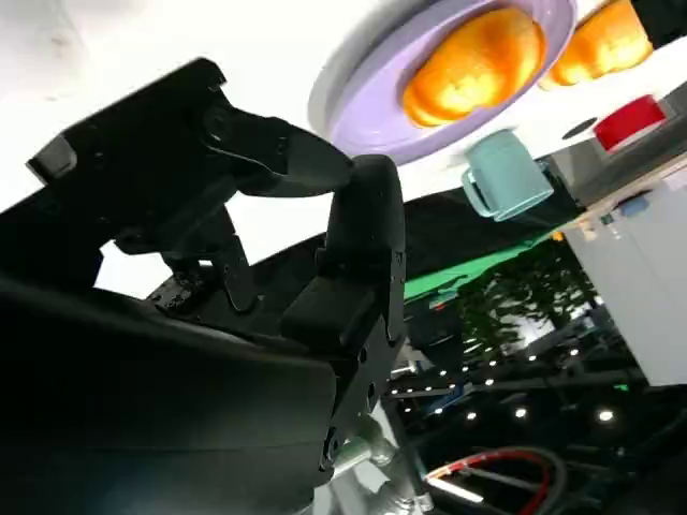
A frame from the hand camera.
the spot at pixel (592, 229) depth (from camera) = 2.41 meters
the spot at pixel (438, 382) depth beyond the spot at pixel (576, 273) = 1.08 meters
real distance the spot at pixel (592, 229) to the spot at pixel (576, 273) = 1.87 meters
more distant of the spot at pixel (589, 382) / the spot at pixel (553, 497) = The spot at pixel (589, 382)
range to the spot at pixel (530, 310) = 4.16 meters
